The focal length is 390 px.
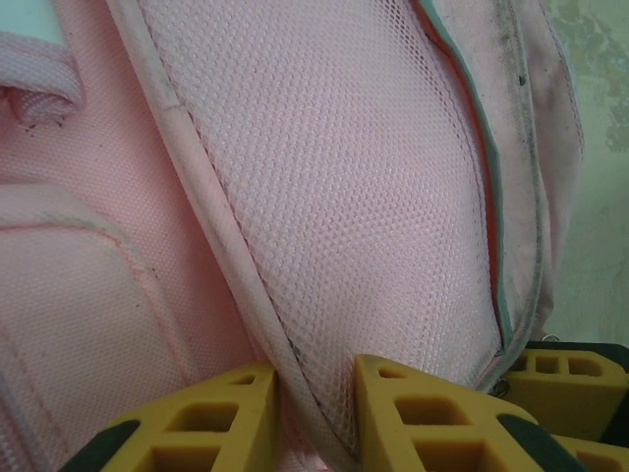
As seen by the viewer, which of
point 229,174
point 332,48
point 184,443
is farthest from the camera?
point 332,48

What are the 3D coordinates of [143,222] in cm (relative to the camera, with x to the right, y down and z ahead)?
(-3.9, -0.3, 8.9)

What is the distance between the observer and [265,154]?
0.085 metres

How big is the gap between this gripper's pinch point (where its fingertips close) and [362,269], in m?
0.028

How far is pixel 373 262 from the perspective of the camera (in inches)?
3.79

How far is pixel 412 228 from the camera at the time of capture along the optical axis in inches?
4.13

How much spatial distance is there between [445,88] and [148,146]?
93 millimetres

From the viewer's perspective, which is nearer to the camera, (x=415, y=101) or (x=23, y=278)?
(x=23, y=278)

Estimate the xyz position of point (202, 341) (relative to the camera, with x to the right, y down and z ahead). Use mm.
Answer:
(-26, 26, 93)

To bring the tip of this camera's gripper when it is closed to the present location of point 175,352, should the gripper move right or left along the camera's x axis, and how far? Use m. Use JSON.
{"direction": "left", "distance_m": 0.033}

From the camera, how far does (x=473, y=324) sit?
11.8 centimetres

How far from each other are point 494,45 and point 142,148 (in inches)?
5.28

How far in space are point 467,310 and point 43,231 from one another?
11.1 centimetres

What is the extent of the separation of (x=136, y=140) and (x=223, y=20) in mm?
34

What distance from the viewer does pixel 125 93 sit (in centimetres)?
8.8

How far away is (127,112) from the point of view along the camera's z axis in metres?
0.088

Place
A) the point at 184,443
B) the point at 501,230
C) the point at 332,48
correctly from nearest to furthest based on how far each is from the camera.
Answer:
1. the point at 184,443
2. the point at 332,48
3. the point at 501,230

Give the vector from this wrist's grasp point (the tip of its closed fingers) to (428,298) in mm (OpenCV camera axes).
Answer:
(30, -17, 12)

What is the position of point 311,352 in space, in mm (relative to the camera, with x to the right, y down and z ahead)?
(0, 25, 83)

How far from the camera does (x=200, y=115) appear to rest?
8.0 cm

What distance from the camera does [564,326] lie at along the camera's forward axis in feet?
0.825

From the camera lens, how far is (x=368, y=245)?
0.314ft

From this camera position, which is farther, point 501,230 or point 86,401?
point 501,230

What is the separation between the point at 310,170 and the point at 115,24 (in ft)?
0.180

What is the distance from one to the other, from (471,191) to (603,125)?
271mm

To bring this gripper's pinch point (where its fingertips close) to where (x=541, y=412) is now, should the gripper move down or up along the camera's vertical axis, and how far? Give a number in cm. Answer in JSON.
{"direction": "down", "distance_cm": 2.6}

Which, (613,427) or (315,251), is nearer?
(315,251)
